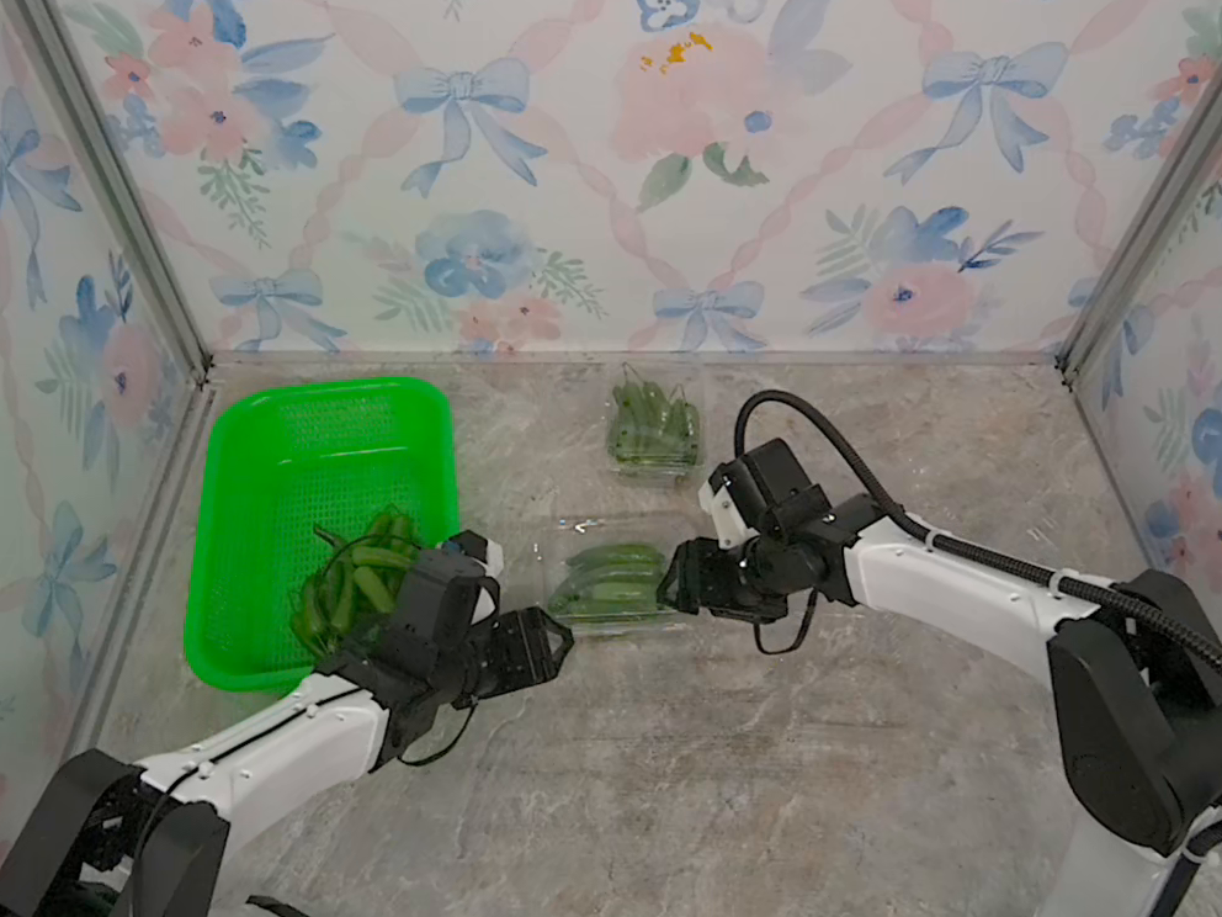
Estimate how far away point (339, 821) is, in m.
0.859
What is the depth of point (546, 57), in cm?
95.5
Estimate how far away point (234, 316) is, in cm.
121.3
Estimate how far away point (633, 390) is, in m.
1.144
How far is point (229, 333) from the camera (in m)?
1.241
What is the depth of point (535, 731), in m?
0.913
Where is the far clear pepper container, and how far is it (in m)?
(655, 434), 1.112 m
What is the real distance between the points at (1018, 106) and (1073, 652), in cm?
72.0
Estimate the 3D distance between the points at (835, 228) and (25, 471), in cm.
92.5
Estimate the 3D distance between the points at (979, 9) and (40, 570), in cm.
109.3
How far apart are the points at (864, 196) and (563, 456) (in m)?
0.468
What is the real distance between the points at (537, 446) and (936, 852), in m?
0.613
